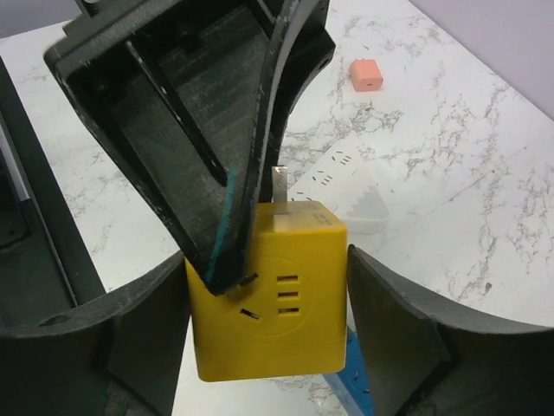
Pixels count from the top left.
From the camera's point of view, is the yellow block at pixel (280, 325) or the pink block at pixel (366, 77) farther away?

That's the pink block.

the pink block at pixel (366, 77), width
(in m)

Around 0.048 m, I'd say.

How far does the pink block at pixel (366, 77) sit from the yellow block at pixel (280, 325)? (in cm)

Approximately 48.7 cm.

